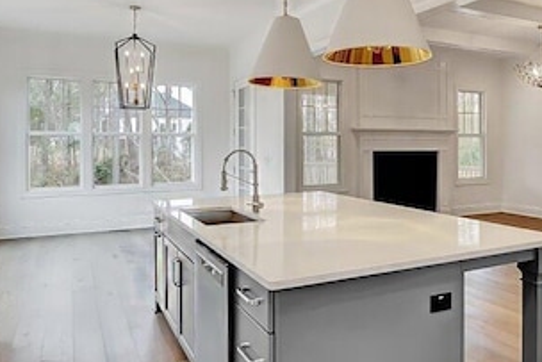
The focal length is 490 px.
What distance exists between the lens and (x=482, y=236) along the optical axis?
221cm

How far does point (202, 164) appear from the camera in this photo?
7.59 metres

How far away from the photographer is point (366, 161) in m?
6.90

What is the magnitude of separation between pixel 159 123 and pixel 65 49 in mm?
1625

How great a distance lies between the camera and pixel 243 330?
6.43ft

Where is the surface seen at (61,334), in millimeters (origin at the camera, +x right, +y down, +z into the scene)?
(-1413, 1029, 3517)

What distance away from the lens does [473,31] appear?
246 inches

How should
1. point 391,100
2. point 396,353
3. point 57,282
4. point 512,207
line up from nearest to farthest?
1. point 396,353
2. point 57,282
3. point 391,100
4. point 512,207

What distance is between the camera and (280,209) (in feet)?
10.6

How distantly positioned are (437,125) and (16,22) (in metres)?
5.95

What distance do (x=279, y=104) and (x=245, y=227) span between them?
3.80m

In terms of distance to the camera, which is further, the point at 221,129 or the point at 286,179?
the point at 221,129

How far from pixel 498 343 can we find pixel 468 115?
5.76 m

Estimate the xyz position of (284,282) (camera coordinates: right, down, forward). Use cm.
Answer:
(5, 32, 161)

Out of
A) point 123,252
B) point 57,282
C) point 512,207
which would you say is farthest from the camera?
point 512,207

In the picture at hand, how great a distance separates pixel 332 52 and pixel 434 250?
3.44 ft

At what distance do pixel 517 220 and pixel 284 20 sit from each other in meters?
6.25

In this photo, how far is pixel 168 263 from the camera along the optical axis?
3331 millimetres

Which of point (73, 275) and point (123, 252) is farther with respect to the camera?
point (123, 252)

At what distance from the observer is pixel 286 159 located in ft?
20.0

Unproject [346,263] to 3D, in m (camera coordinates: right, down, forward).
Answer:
(0.28, 0.29, 1.79)

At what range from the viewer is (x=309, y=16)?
5144 millimetres

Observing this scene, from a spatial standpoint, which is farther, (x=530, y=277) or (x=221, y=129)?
(x=221, y=129)
